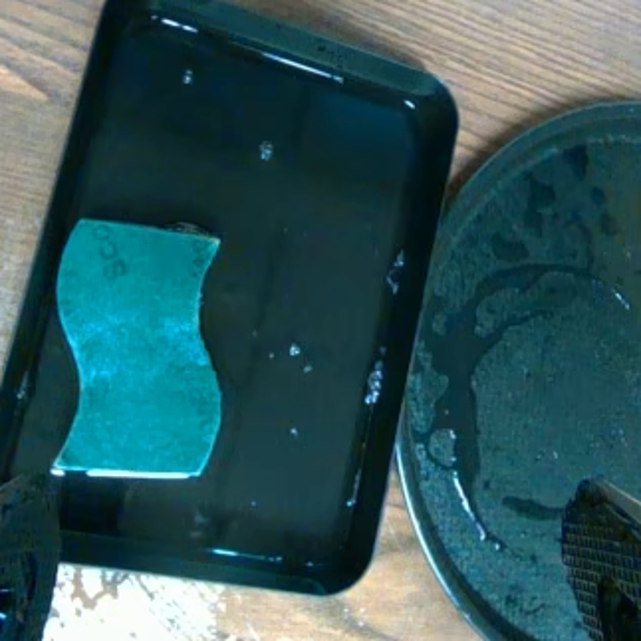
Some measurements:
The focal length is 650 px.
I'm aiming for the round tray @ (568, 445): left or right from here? right
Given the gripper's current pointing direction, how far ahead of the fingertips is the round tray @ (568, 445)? 0.238 metres
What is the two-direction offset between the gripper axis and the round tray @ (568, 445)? right by 0.155 metres; down by 0.187 metres
